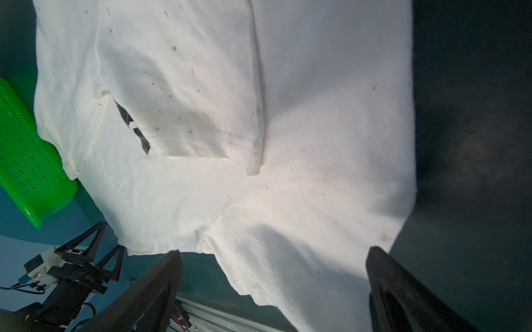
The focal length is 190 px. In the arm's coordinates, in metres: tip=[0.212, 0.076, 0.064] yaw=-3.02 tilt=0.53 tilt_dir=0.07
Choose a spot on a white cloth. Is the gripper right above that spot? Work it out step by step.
White cloth: at (291, 225)
Going straight down, the gripper lands at: (301, 201)
Gap right in the picture ≈ -0.007 m
Gap up in the picture ≈ -0.025 m
Picture right, in the arm's axes = (cos(yaw), sin(yaw)) = (cos(-3.02), sin(-3.02)) = (-0.993, -0.121)
Picture up, in the arm's axes = (-sin(yaw), cos(yaw)) = (0.121, -0.993)
Move = gap right * picture right + gap up * picture up = -0.007 * (-0.993, -0.121) + (-0.025) * (0.121, -0.993) = (0.004, 0.026) m
Goal = tip + move = (0.212, 0.076) + (0.004, 0.026) = (0.216, 0.102) m
Length of the move = sqrt(0.004^2 + 0.026^2) = 0.026 m
Lined up (within 0.02 m)? 0.026 >= 0.02, so no
